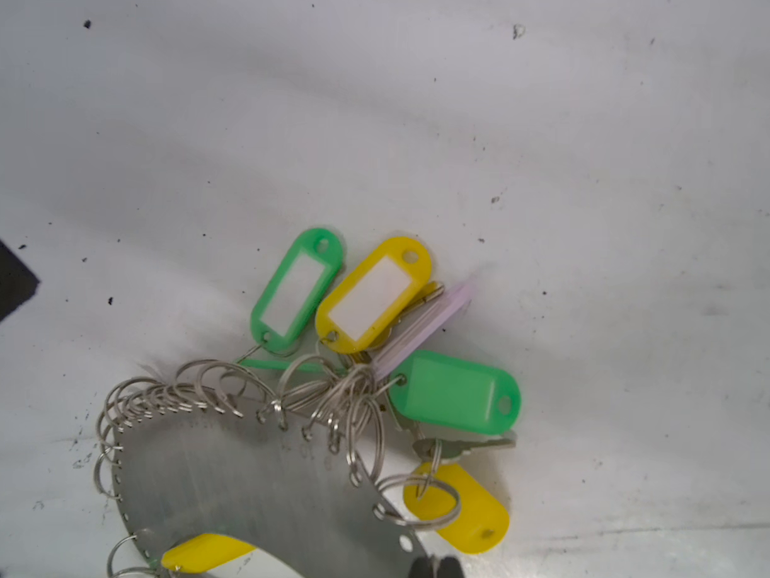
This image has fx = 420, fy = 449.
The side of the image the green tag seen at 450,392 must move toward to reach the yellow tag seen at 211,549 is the left.
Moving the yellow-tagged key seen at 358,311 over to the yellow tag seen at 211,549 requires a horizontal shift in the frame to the left.
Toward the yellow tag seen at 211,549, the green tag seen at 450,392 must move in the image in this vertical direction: down.
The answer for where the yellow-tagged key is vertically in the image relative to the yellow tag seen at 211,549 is up.
